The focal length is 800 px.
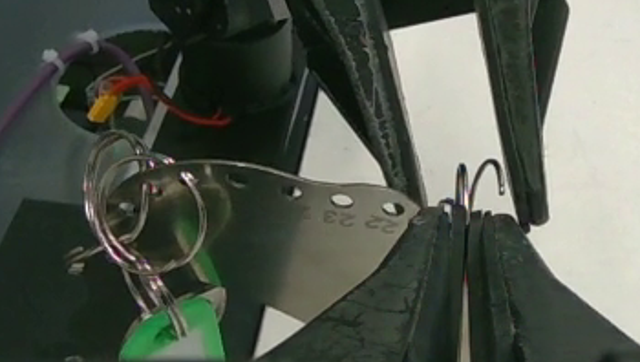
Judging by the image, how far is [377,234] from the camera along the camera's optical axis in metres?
0.15

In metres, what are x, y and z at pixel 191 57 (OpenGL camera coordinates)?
(-0.069, 0.069, -0.462)

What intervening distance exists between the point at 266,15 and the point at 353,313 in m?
0.32

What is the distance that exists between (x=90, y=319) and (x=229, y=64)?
14.8 centimetres

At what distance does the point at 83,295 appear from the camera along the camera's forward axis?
417 mm

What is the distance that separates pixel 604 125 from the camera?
49.7 cm

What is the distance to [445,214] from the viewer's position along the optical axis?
0.14 metres

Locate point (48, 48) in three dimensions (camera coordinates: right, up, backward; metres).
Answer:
(-0.163, 0.083, -0.526)

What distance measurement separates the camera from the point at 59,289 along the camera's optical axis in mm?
419

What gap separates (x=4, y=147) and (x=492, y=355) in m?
0.43

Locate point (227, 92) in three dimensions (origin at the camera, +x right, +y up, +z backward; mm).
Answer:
(-50, 51, -471)

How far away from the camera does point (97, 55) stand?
0.52 meters

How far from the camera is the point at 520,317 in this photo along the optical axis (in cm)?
9.1

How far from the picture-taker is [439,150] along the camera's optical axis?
18.93 inches

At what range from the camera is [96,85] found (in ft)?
1.62

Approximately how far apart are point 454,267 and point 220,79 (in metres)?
0.36
